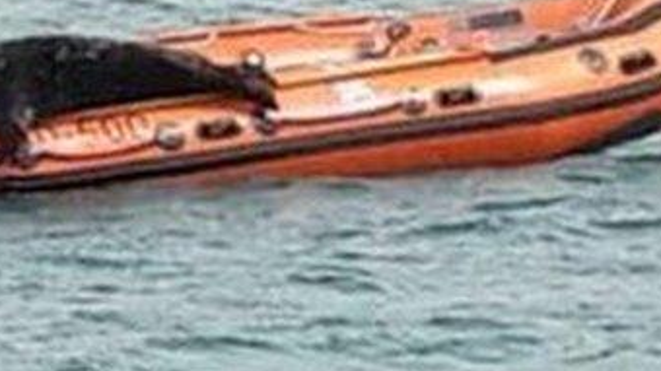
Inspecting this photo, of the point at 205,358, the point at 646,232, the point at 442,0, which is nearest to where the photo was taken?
the point at 205,358

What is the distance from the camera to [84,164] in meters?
27.8

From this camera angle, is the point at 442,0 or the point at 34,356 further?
the point at 442,0

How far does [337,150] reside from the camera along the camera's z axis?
1114 inches

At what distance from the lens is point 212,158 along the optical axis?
1104 inches

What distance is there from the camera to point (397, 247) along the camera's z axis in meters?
26.5

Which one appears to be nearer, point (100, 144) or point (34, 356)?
point (34, 356)

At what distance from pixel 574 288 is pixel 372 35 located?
575 centimetres

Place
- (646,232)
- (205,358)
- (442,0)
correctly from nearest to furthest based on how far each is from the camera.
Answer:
(205,358)
(646,232)
(442,0)

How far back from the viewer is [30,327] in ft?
78.5

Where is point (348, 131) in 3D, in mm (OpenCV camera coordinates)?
(109, -321, 28242)

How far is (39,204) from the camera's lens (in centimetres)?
2777

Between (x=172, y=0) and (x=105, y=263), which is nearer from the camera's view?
(x=105, y=263)

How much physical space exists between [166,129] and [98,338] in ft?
14.7

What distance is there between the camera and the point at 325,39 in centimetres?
3033

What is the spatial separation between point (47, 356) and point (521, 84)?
20.5 ft

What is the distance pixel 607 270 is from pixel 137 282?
2.51 m

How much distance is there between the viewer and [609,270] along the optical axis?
25579 millimetres

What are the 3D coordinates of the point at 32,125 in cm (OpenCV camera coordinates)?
(-173, -35, 2776)

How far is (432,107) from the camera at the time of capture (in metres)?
28.3

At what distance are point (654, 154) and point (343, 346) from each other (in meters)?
7.68

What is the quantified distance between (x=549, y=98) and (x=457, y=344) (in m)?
5.77

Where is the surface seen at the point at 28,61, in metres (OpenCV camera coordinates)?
(-1.76, -0.73, 27.90)
